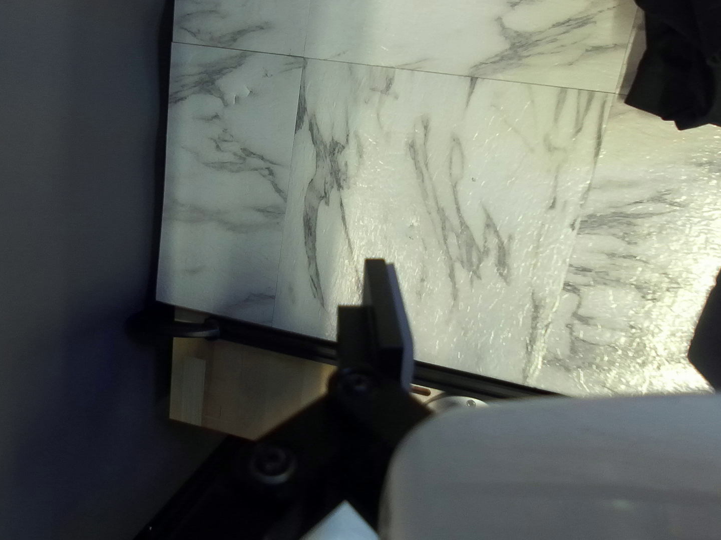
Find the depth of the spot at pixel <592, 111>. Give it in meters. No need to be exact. About 0.54 meters
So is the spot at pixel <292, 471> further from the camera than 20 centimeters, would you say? Nope
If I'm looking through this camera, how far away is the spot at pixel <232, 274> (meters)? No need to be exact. About 0.64 meters
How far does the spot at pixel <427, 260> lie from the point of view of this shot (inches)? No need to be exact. About 23 inches
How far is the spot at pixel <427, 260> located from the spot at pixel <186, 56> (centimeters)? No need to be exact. About 35 centimeters
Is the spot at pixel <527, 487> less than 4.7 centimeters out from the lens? Nope
